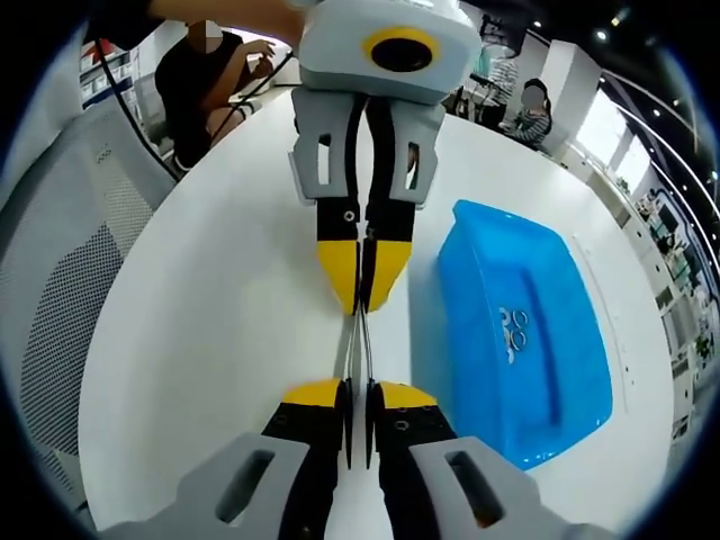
1. What's the range from the camera to the point at (271, 230)?
17.7 cm
2. The point at (370, 239) — depth?
12.6 cm
3. Is it more than 10 cm from the camera to the point at (206, 194)?
yes
